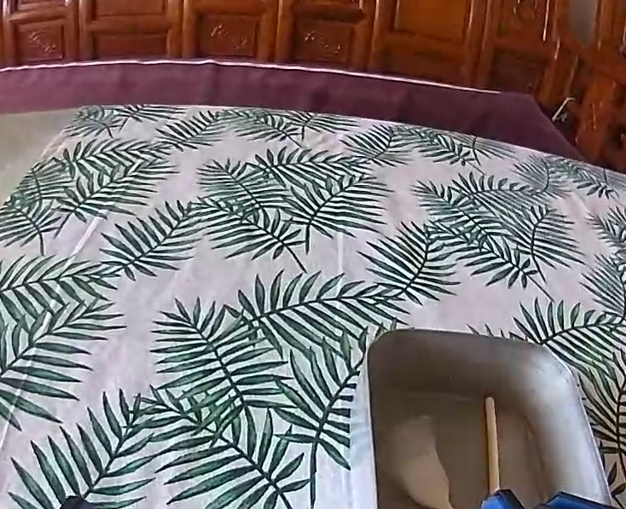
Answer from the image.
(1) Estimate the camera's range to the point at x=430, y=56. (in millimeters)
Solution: From the viewpoint of this photo, the point at x=430, y=56 is 1198 millimeters away.
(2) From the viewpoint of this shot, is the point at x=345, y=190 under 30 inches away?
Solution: yes
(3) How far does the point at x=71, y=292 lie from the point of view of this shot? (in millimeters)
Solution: From the lens, the point at x=71, y=292 is about 343 millimeters away.
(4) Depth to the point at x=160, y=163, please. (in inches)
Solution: The z-distance from the camera to the point at x=160, y=163 is 19.7 inches.
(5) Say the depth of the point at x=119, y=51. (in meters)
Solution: The point at x=119, y=51 lies at roughly 1.173 meters from the camera.
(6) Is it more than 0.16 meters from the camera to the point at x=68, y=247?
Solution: yes
